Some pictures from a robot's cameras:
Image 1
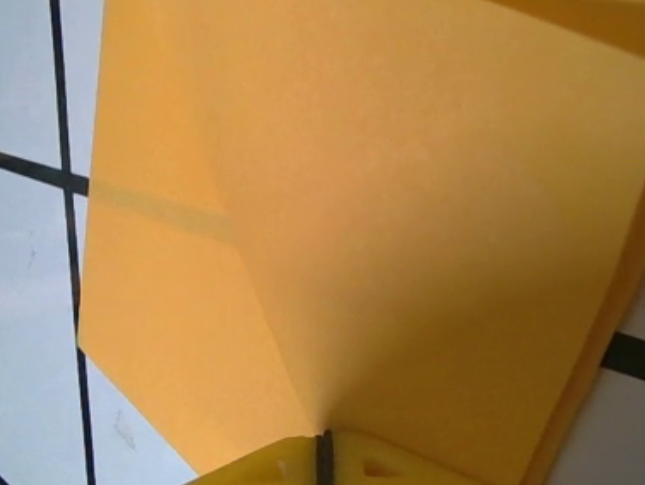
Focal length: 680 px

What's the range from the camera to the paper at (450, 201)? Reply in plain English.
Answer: Approximately 73 mm.
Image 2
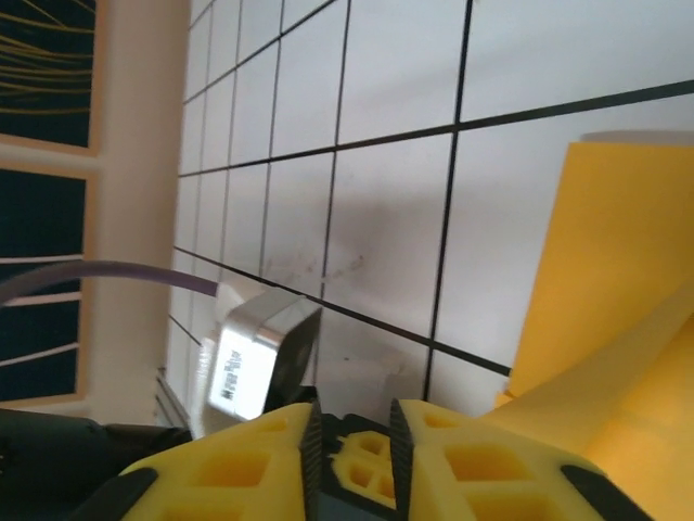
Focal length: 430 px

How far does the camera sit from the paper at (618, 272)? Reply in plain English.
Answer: Maybe 136 mm.
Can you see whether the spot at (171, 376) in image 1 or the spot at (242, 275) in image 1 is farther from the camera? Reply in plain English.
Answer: The spot at (171, 376) in image 1 is further.
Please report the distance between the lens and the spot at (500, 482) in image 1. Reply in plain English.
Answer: That's 77 mm.
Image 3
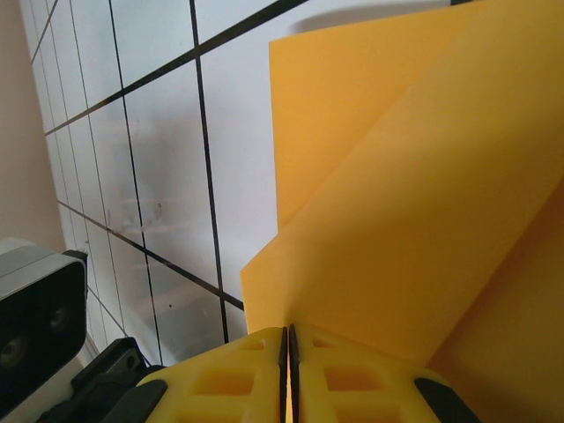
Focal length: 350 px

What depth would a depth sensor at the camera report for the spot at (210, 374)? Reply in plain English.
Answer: The camera is 69 mm from the spot at (210, 374).
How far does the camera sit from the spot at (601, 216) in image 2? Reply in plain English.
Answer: Around 141 mm.
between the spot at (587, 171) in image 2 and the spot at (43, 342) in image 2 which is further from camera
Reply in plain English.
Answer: The spot at (43, 342) in image 2 is more distant.
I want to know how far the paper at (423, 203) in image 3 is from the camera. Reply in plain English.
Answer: Approximately 62 mm.
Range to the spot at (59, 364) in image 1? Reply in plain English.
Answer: The camera is 156 mm from the spot at (59, 364) in image 1.
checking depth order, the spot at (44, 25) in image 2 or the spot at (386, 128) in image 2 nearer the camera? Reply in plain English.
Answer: The spot at (386, 128) in image 2 is closest.
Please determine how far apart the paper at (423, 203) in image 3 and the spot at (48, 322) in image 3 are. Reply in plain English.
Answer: They're about 132 mm apart.
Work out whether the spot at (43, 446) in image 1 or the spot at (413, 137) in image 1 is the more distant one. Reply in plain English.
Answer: The spot at (43, 446) in image 1, I'd say.
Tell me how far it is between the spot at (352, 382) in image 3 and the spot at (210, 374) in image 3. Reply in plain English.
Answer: 29 mm or so.
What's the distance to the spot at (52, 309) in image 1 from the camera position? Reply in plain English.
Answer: About 153 mm from the camera.
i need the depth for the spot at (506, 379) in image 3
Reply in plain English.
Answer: The spot at (506, 379) in image 3 sits about 61 mm away.
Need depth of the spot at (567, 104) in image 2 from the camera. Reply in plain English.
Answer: It's 152 mm away.
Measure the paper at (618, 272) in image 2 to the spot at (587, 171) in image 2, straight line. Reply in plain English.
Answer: Somewhere around 36 mm.
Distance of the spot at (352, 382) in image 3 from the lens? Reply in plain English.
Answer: I'd estimate 71 mm.
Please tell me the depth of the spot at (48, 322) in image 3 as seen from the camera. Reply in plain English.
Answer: Looks like 124 mm.
